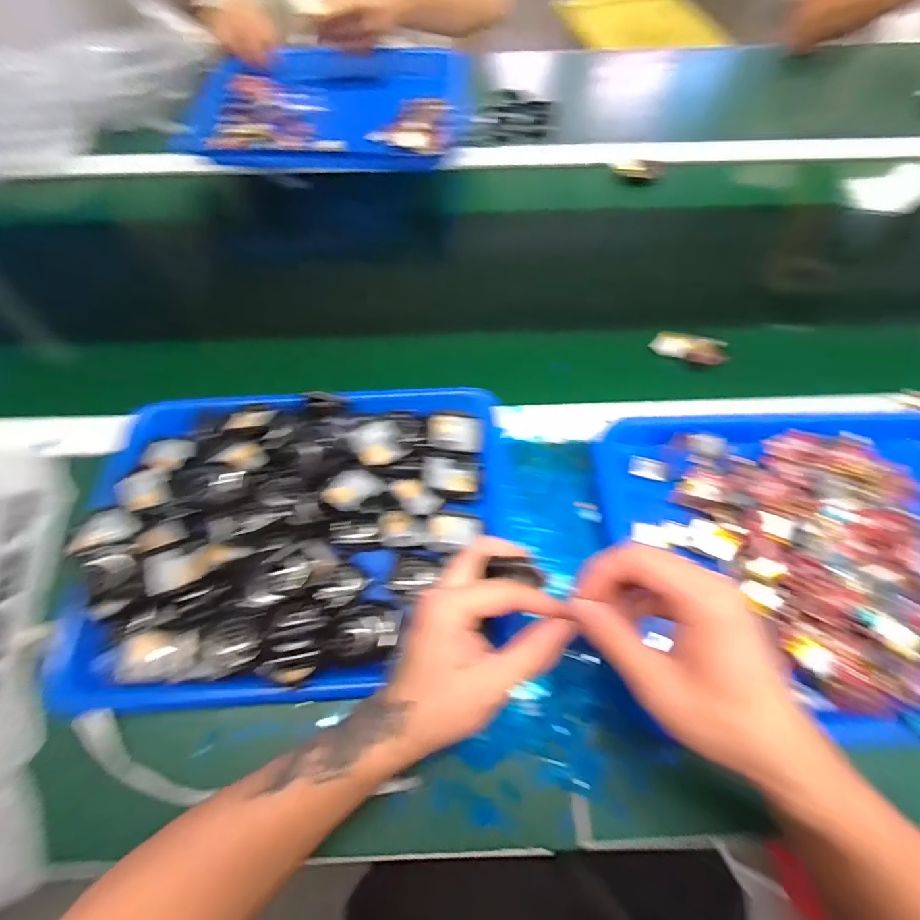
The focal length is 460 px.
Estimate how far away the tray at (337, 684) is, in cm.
36.8
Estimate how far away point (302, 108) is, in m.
0.581
